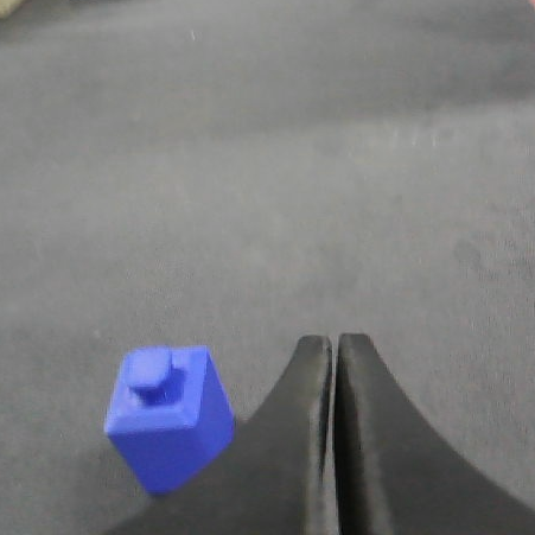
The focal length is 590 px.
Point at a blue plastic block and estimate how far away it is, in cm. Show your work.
Pixel: (167, 422)
Edges: (110, 437), (224, 391)
Size in pixels = sqrt((224 - 110)**2 + (437 - 391)**2) = 123 px
Physical size ~ 6.4 cm
Distance = focal length * physical size / size in pixels = 590 * 6.4 / 123 = 30.7 cm
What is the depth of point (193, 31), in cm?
79.7
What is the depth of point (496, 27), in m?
0.732
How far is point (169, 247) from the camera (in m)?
0.478
